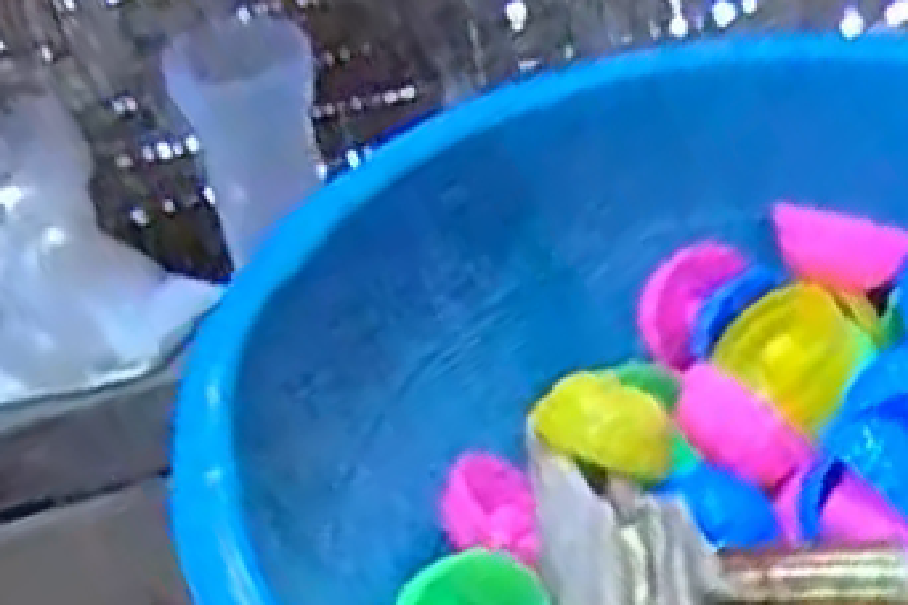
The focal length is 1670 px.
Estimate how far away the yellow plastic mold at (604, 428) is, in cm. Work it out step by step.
Edge pixels: (539, 399), (673, 465)
Real size ≈ 5.9 cm
Apparent size = sqrt((673 - 539)^2 + (465 - 399)^2) = 149 px
Distance from the camera = focal length * real size / apparent size = 1670 * 5.9 / 149 = 66.1 cm
